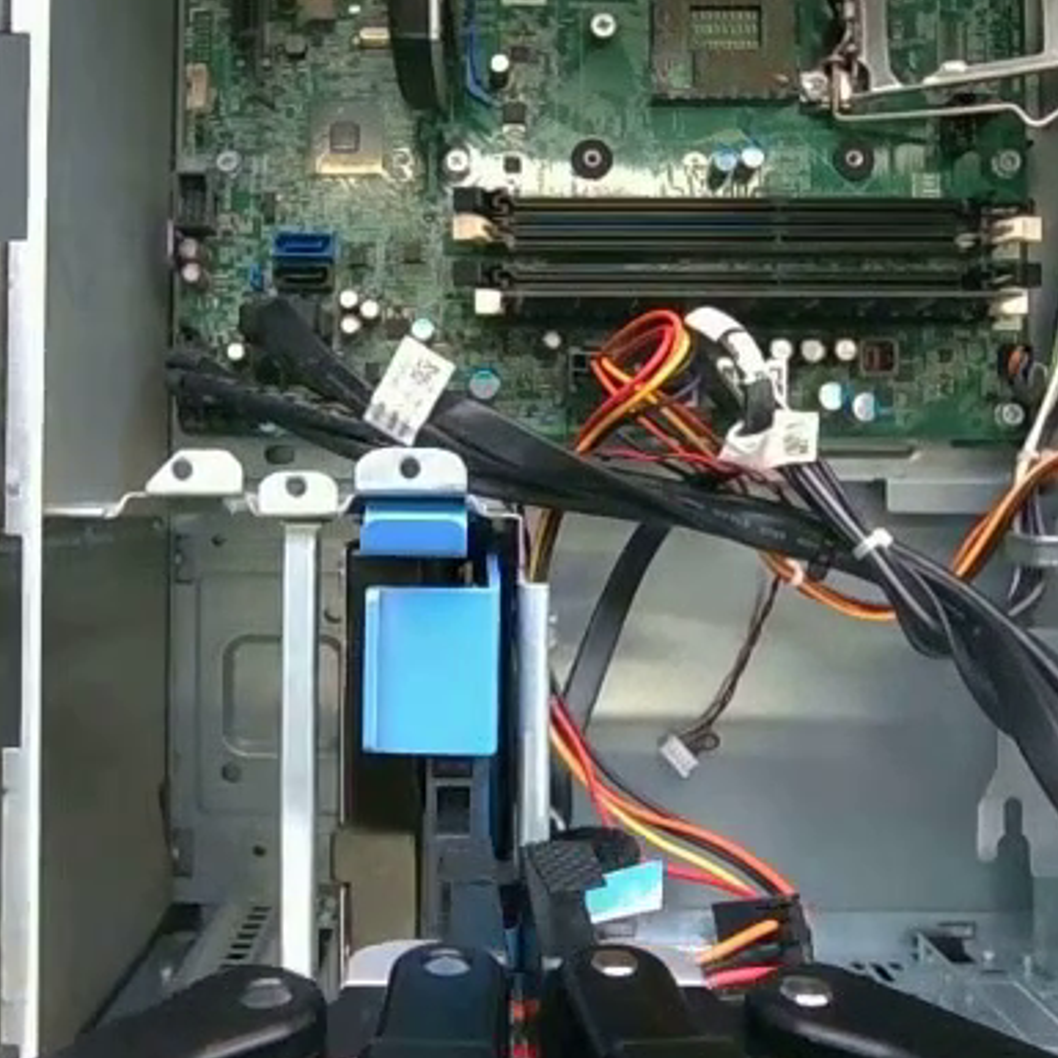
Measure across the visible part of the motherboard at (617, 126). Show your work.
Real size ~ 24.2 cm
Edge pixels: (182, 126), (1026, 126)
Size in pixels = 1026 - 182 = 844 px
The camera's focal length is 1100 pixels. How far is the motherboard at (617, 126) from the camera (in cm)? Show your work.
Depth = focal length * real size / size in pixels = 1100 * 24.2 / 844 = 31.5 cm
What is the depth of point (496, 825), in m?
0.18
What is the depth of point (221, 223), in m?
0.32
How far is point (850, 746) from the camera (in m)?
0.33
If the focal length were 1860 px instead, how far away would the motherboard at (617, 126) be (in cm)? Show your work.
Depth = focal length * real size / size in pixels = 1860 * 24.2 / 844 = 53.3 cm
